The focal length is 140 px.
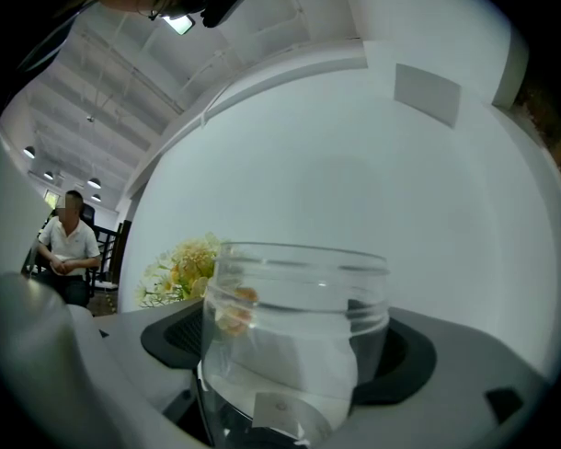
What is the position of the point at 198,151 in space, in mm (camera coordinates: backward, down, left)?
(-764, -477, 531)

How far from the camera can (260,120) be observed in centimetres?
57.4

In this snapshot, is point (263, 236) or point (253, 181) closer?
point (263, 236)

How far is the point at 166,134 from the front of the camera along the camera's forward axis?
1.676 m

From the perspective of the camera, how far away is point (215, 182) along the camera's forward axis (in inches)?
21.01

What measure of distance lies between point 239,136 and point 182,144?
89.5 centimetres

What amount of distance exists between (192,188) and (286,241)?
58.0cm

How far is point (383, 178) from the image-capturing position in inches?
10.83

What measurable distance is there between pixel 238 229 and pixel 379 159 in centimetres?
42.8

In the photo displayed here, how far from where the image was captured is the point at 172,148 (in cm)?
120.8

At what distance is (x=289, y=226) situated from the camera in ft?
1.102

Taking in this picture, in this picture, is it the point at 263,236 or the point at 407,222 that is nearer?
the point at 407,222

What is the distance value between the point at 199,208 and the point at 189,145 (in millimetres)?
772

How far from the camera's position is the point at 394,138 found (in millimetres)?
287

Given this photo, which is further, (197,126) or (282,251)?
(197,126)

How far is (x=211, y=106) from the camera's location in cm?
94.1

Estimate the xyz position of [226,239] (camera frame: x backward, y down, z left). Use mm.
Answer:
(-404, 46, 164)

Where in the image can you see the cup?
(293, 346)
